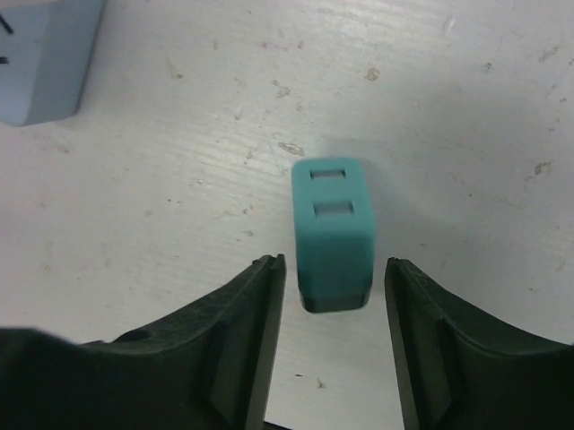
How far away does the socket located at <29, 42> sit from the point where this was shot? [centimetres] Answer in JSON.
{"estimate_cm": 14.2}
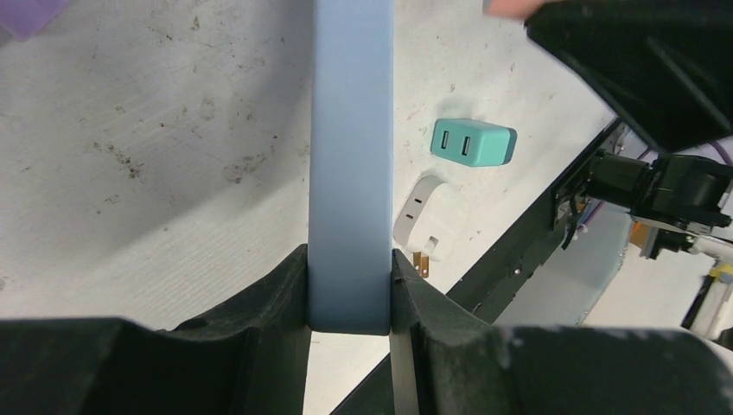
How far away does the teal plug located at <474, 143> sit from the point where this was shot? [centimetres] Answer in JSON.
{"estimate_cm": 24.2}
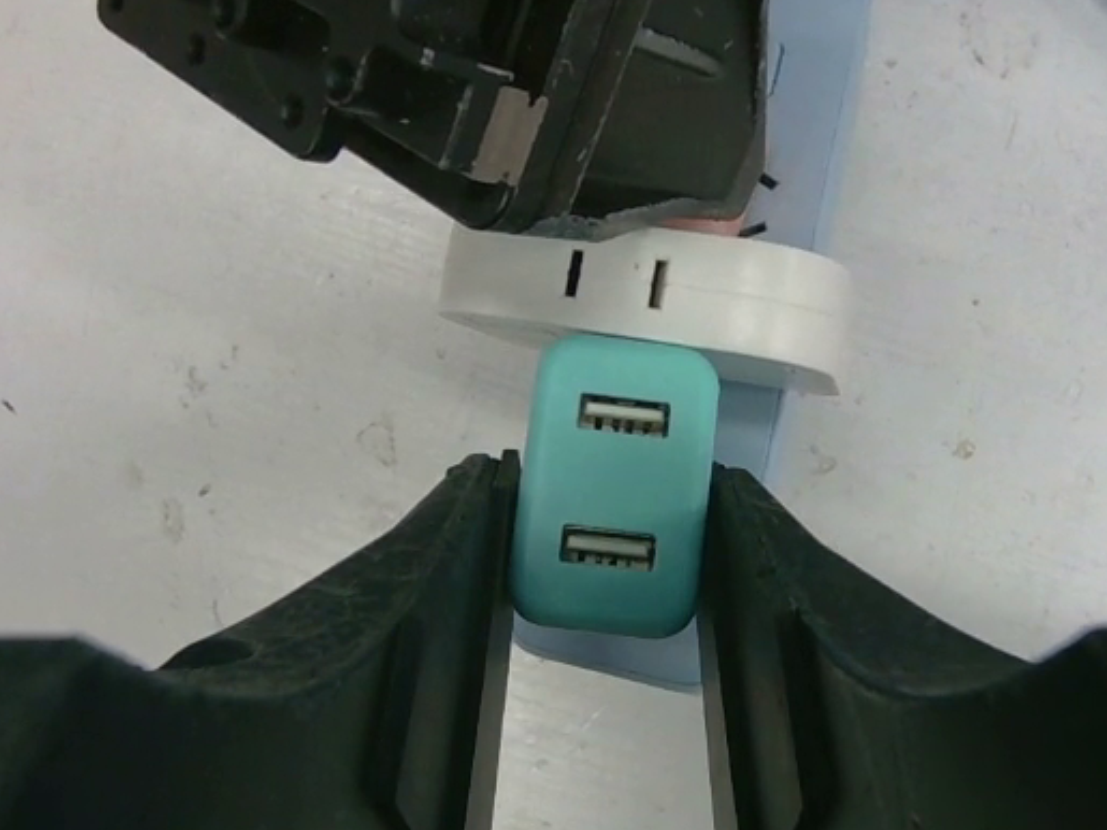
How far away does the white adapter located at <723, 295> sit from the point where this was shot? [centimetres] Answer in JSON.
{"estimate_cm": 13.9}
